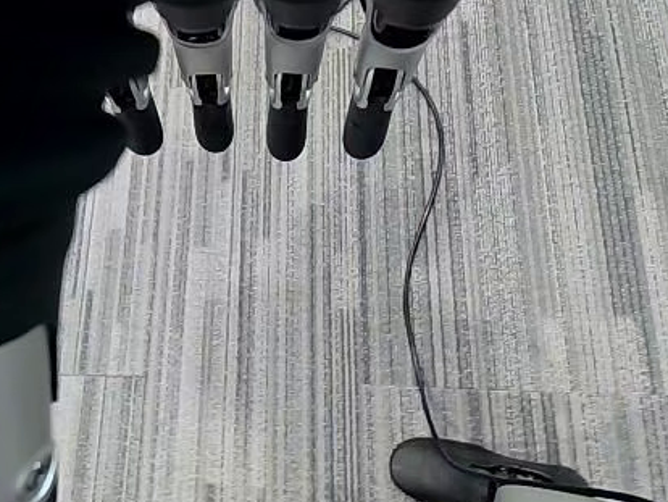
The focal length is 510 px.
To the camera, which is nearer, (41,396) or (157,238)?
(41,396)

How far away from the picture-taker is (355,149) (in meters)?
0.186

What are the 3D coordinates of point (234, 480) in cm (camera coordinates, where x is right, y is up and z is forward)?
(-13.4, -31.2, 67.2)

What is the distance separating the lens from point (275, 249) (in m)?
0.738

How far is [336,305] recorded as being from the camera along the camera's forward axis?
0.700m

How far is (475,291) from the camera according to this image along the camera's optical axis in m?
0.701

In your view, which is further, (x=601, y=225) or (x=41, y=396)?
(x=601, y=225)

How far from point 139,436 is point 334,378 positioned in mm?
309

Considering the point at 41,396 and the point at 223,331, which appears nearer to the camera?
the point at 41,396

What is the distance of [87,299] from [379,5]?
0.799 meters

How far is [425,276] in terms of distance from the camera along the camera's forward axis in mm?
715

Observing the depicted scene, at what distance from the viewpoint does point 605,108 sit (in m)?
0.754

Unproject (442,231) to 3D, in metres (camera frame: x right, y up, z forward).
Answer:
(0.144, 0.026, 0.728)

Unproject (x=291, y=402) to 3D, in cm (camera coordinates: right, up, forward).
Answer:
(-5.8, -20.5, 68.1)

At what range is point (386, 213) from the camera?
0.717 m

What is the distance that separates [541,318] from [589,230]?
0.131m

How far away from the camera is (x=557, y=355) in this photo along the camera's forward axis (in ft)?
2.217

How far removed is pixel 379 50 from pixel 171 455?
0.699m

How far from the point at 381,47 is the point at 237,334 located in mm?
625

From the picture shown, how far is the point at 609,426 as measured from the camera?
65.2 centimetres

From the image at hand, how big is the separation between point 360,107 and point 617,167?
66.8 cm
